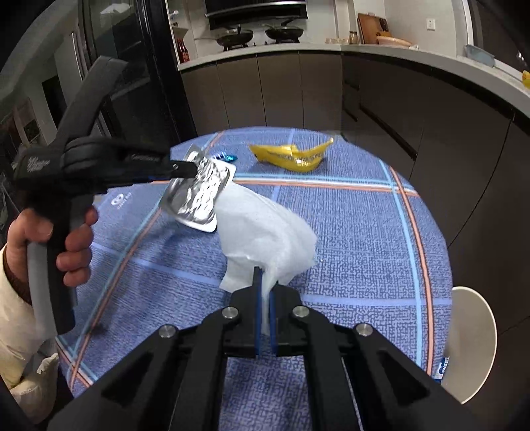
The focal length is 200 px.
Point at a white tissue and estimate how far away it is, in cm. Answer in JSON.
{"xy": [265, 232], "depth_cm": 12.6}
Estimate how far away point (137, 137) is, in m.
1.115
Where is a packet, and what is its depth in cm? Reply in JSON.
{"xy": [199, 195], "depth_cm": 21.6}
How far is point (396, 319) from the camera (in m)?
0.129
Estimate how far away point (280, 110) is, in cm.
145.0
